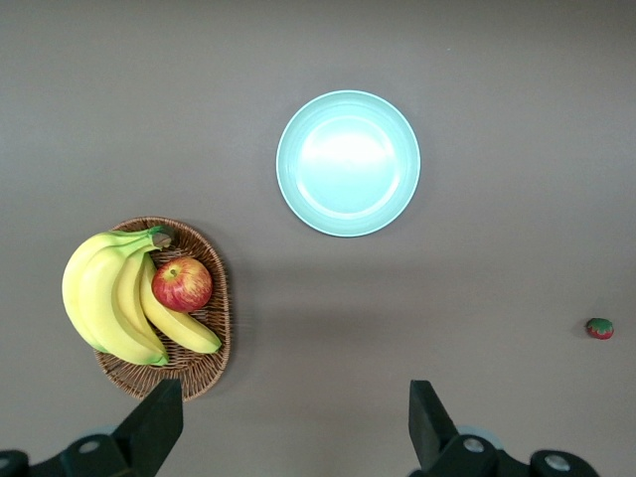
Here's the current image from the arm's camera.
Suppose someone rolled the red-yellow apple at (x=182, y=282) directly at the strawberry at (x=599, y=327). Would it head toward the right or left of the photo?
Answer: Right.
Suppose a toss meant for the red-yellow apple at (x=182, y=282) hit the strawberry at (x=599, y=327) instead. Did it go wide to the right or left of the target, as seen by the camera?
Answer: Right.
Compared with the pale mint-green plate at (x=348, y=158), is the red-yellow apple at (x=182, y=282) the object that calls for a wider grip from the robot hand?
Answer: No.
